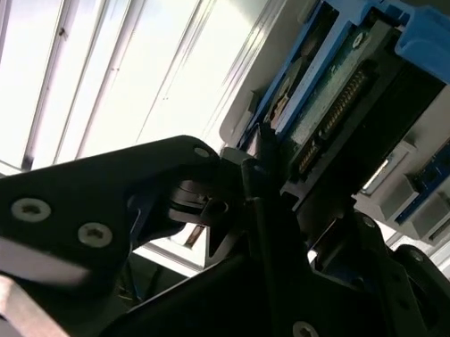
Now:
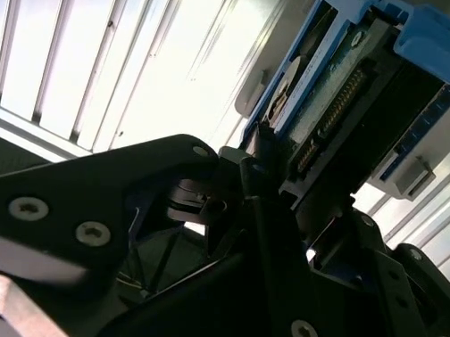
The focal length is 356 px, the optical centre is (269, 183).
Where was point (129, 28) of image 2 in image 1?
[83, 36]
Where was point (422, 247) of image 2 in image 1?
hidden
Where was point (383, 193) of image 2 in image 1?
[399, 233]
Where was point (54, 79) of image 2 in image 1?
out of view
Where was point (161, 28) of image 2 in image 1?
[123, 36]
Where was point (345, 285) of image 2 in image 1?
on the gripper
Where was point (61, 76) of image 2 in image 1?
[5, 93]
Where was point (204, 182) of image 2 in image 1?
on the gripper
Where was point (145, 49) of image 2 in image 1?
[106, 62]
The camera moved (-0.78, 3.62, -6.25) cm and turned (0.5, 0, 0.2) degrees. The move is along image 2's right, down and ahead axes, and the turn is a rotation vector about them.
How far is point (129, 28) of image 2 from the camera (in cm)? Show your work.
Same point in image 1: (83, 36)
Lens distortion: small
With the camera's turn undone = (83, 36) rotated by (-0.5, 0, -0.2) degrees = (83, 40)
Disparity in x = 83 - 129 = -46 px
Pixels from centre = 83 - 269 = -186 px
Depth = (focal length · move right - pixels from centre · move ahead) / disparity = (356 · (-0.78) - (-186) · (-6.25)) / (-46) = (-277.68 - 1162.5) / (-46) = -1440.18 / (-46) = 31.3 cm
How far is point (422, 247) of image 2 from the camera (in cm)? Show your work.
Same point in image 1: hidden, so can't triangulate
Depth by eye ≈ 42.6 cm
